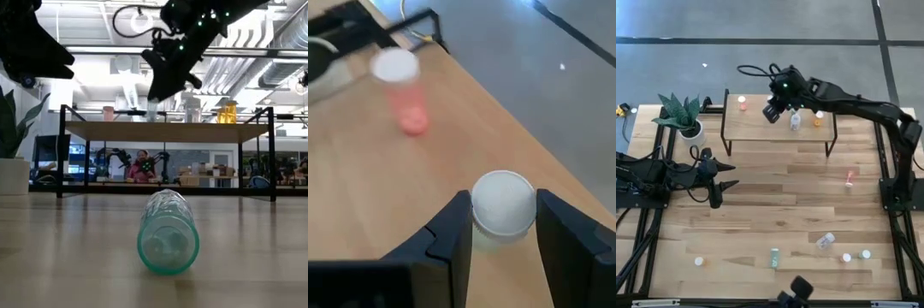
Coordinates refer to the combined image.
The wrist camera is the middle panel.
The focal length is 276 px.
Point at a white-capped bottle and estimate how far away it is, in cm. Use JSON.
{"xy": [501, 203], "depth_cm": 10.4}
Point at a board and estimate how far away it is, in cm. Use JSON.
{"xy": [327, 188], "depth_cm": 18.7}
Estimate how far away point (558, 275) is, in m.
0.08
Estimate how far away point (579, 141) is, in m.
1.33
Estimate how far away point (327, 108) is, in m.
0.22
